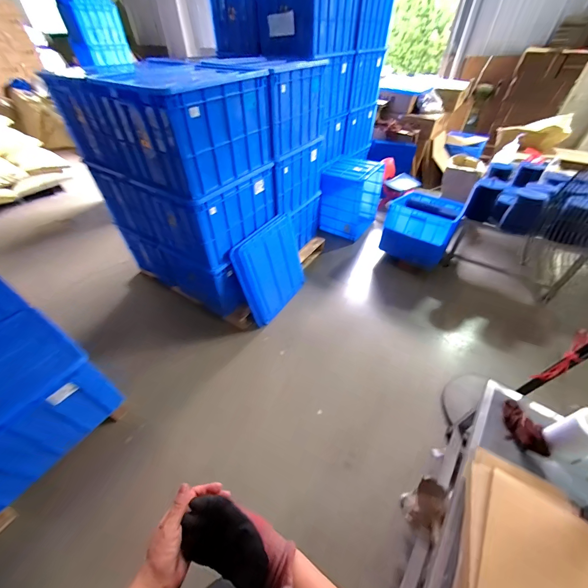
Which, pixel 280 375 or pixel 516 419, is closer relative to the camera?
pixel 516 419

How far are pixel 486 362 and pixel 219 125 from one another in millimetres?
1905

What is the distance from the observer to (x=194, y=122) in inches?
41.01

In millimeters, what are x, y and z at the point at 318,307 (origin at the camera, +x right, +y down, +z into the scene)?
(191, 100, 2083)

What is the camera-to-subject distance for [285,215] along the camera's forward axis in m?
1.79

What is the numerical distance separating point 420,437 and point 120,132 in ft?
7.40

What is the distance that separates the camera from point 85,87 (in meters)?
1.11

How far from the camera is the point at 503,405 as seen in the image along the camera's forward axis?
101.7cm

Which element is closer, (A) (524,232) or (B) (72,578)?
(B) (72,578)

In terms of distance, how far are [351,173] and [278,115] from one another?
3.388ft

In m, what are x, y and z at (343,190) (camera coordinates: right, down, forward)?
(0.419, -0.876, 2.298)

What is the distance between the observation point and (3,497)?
1017 mm

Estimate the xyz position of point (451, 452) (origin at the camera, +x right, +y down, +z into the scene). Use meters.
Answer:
(0.682, 0.688, 1.176)

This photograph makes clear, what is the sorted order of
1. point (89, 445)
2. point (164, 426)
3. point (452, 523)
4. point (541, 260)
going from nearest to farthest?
point (452, 523)
point (89, 445)
point (164, 426)
point (541, 260)

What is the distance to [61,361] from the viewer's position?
1080 mm

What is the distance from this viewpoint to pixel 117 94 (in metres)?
1.08

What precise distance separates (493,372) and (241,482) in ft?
5.46

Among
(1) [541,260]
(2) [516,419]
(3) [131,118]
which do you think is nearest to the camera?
(2) [516,419]

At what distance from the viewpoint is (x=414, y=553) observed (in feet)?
3.22

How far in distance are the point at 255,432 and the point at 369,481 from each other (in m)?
0.78

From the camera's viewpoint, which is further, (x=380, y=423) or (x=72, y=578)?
(x=380, y=423)

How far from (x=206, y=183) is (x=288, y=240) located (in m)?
0.73

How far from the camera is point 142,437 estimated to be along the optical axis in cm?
145.7
